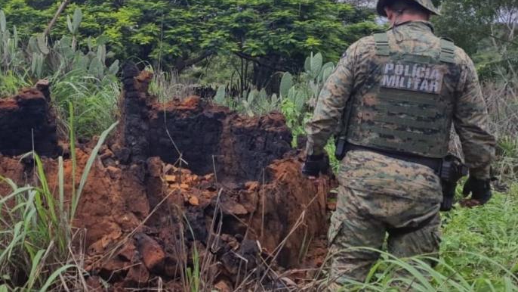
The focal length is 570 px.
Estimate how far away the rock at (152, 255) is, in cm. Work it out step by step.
Edge pixels: (143, 232), (158, 272)
Physical span ≈ 16.8 cm
Span in pixels = √((158 - 143)² + (272 - 232)²) = 43 px
Depth = focal length × physical span / span in pixels = 570 × 16.8 / 43 = 222.7 cm
